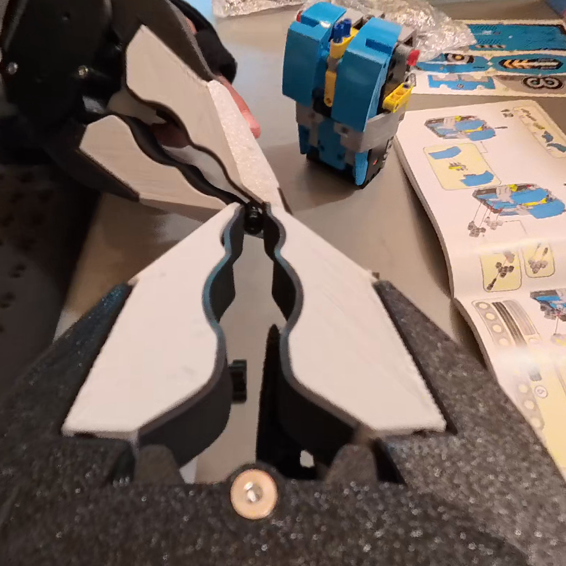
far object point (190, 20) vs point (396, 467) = Point (190, 20).
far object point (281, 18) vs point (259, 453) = Point (281, 18).
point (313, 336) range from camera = 0.082 m.
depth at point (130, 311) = 0.085 m.
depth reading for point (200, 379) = 0.073 m.
